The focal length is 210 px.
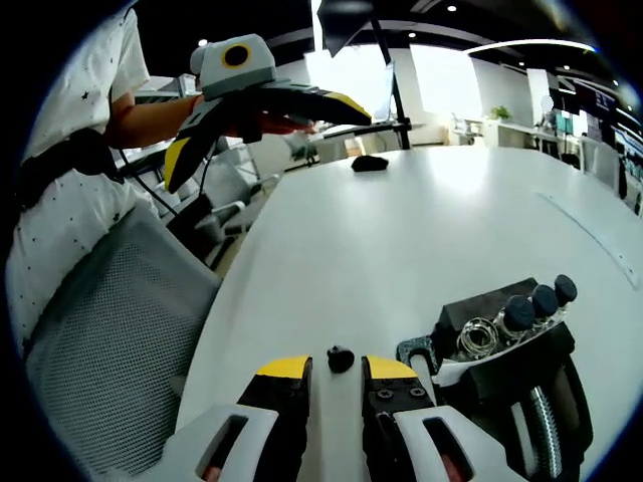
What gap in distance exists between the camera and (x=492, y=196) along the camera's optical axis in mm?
282

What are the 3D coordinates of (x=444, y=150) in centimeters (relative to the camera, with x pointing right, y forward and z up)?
(37.9, 57.8, 35.4)

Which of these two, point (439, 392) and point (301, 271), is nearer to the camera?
point (439, 392)

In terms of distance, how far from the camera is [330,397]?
12.0 cm

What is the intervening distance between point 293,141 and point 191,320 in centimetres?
316.8

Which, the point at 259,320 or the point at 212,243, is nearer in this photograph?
the point at 259,320

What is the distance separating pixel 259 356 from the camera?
0.156 m

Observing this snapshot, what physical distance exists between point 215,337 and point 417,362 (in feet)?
0.605

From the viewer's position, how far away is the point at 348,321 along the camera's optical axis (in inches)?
6.65

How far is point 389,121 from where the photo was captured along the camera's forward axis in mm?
618

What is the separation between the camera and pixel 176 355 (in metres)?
0.168

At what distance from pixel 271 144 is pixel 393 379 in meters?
4.358

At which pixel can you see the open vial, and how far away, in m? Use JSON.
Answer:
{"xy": [480, 337], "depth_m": 0.082}

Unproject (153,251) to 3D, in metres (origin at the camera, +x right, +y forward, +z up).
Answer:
(-0.216, 0.192, 0.005)

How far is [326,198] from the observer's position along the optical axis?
0.400m

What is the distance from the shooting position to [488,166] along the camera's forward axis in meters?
0.406

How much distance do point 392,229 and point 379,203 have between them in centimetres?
8.9

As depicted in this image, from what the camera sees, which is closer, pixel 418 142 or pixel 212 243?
pixel 212 243
